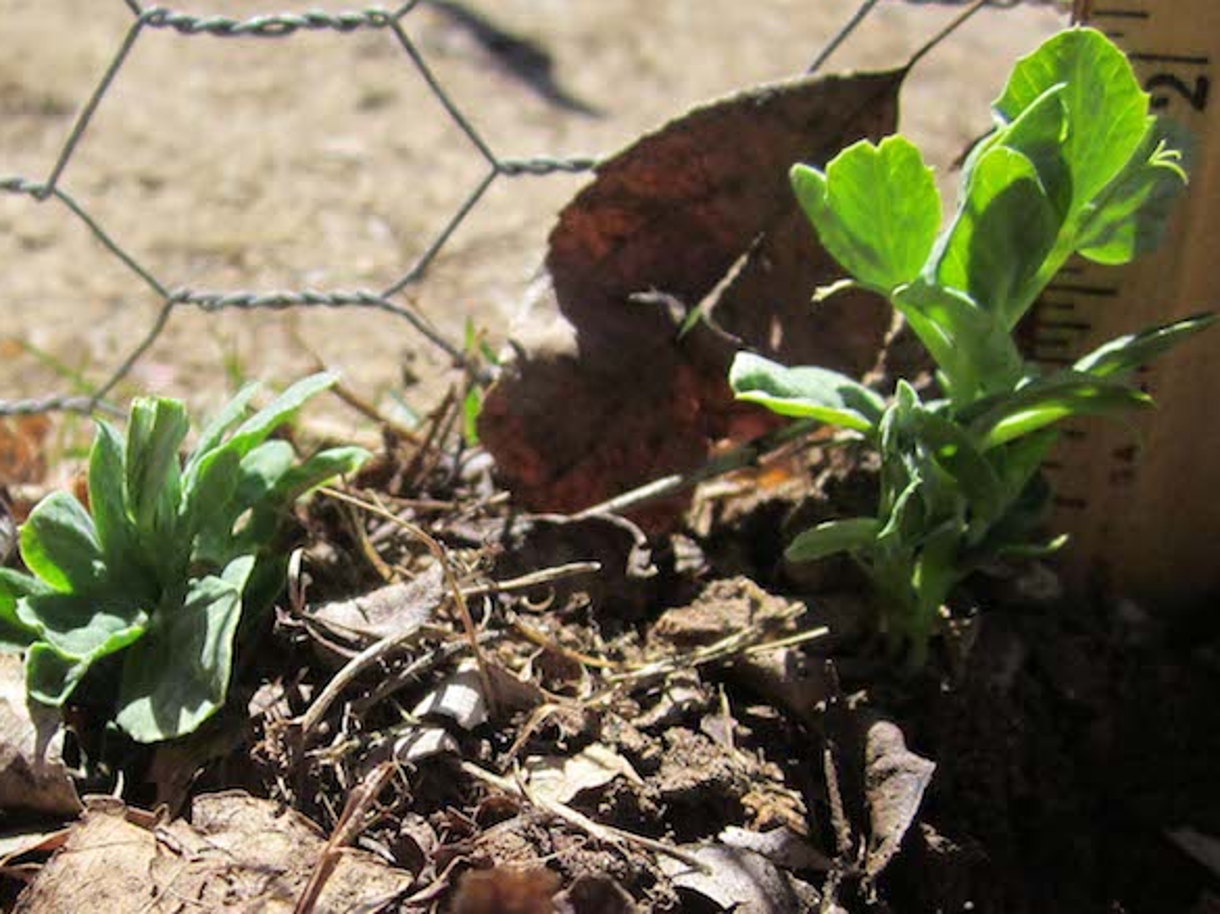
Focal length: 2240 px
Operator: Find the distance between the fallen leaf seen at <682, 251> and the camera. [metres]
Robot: 0.183 m
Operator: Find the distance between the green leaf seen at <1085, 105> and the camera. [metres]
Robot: 0.156 m
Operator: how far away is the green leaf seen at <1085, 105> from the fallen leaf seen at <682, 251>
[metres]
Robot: 0.039 m
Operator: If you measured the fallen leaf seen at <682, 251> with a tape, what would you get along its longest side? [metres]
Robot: 0.045 m
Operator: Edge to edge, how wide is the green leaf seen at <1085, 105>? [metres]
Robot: 0.010 m
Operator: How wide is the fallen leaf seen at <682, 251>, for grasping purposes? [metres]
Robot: 0.027 m
